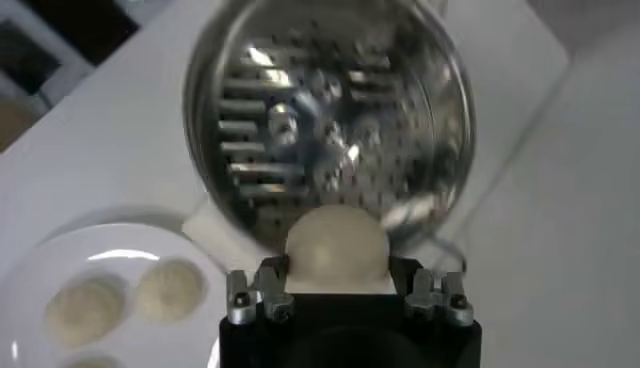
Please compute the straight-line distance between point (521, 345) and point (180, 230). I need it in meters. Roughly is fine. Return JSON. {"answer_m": 0.65}
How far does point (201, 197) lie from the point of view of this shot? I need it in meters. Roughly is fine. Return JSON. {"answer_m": 0.48}
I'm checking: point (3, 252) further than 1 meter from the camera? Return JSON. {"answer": false}
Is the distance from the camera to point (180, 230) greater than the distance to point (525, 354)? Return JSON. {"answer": false}
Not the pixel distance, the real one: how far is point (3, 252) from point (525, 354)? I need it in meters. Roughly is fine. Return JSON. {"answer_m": 0.85}
